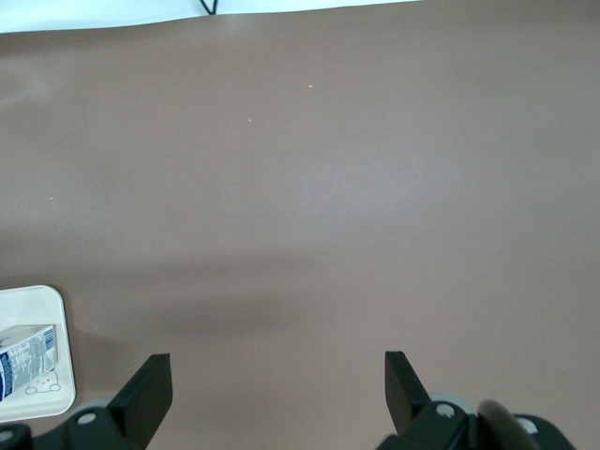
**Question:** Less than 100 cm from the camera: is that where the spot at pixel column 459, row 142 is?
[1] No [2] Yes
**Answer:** 2

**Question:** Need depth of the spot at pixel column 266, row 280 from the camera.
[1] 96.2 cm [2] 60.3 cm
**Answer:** 2

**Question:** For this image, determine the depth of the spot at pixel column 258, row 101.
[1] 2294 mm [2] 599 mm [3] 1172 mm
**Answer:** 2

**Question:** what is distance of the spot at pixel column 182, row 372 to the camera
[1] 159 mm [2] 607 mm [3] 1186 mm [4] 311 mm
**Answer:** 2

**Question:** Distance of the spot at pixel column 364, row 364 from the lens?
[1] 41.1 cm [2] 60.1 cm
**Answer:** 2

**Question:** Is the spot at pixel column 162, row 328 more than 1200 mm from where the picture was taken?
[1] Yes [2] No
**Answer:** 2

